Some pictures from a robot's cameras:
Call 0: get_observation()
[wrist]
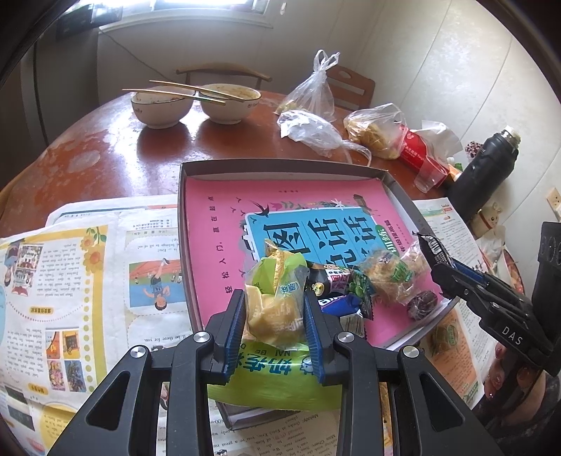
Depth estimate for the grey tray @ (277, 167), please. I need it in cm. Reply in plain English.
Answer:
Maybe 24.5 centimetres.
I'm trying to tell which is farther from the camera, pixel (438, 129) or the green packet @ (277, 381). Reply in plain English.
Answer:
pixel (438, 129)
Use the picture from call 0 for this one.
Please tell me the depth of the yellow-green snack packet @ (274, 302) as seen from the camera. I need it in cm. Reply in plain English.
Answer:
10.4 centimetres or so.
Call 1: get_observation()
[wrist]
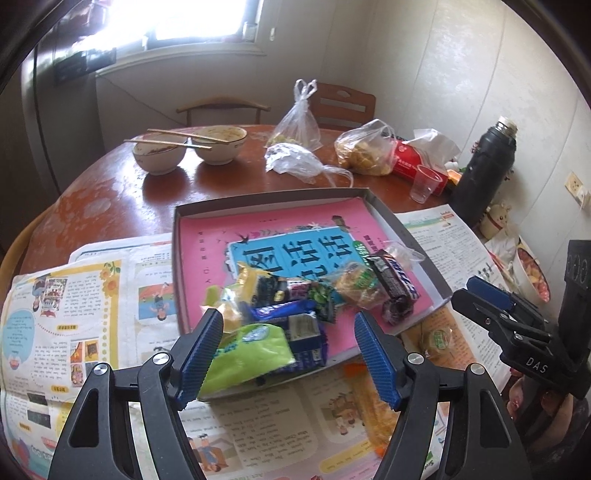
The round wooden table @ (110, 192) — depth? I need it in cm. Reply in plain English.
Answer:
Around 32.0 centimetres.
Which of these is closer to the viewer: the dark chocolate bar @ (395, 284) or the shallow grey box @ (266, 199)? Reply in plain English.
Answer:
The dark chocolate bar is nearer the lens.
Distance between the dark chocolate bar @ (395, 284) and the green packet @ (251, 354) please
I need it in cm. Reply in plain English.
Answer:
15.3 centimetres or so.
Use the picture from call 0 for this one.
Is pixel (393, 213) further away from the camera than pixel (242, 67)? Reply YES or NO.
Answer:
NO
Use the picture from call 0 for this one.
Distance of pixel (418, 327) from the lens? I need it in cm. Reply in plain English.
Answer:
It's about 17.5 centimetres away.
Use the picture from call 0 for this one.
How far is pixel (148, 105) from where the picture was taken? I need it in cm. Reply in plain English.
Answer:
It's roughly 23.6 centimetres from the lens.
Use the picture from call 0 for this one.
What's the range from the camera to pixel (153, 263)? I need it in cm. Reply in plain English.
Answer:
The depth is 16.7 centimetres.
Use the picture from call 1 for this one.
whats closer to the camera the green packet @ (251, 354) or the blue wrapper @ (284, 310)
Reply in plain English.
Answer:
It looks like the green packet is nearer.
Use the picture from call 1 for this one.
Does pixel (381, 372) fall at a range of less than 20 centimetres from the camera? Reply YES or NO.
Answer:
YES
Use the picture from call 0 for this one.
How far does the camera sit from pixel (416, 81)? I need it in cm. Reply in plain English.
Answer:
Roughly 71.3 centimetres from the viewpoint.
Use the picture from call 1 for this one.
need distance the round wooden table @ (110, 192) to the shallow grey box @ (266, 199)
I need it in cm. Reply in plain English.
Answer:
~30.9 centimetres
